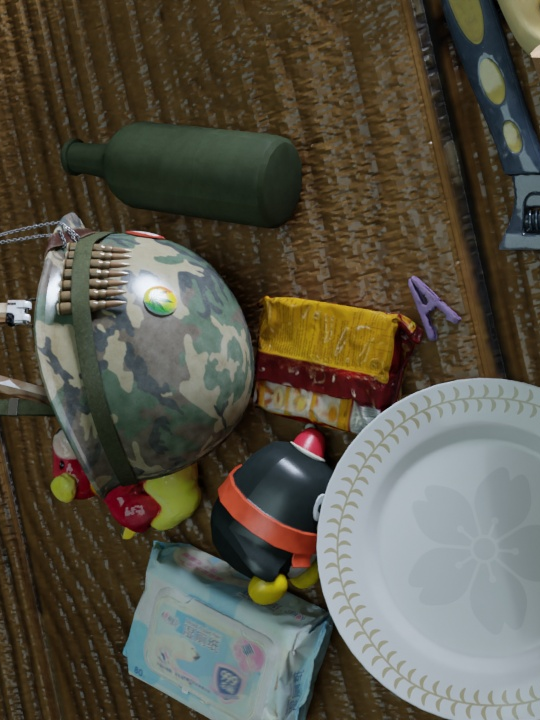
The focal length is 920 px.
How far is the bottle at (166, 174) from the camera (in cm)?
74.1
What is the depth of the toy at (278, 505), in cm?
71.0
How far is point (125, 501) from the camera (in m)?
0.765
